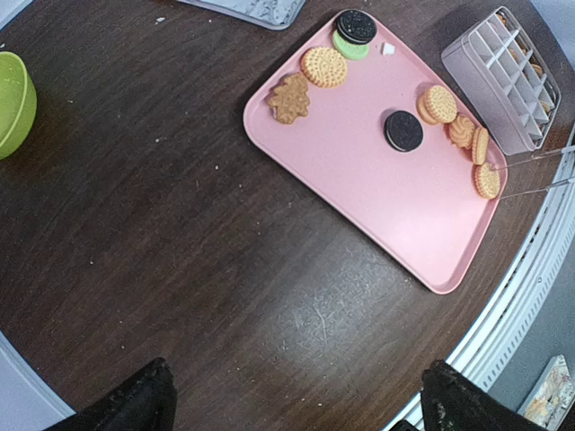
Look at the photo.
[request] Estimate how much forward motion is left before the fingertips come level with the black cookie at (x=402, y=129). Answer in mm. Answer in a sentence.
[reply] The fingertips would come level with the black cookie at (x=402, y=129) after a forward move of 252 millimetres.
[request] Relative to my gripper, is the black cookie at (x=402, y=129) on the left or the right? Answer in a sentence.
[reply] To reach the black cookie at (x=402, y=129), the hand has to go right.
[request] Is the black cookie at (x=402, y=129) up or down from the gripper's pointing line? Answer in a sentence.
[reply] In the end effector's frame, the vertical direction toward the black cookie at (x=402, y=129) is up.
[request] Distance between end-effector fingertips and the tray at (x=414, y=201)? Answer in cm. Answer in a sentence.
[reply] The gap from the gripper tips to the tray at (x=414, y=201) is around 26.8 centimetres.
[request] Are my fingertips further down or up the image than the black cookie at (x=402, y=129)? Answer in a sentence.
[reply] In the image, the fingertips appear further down.
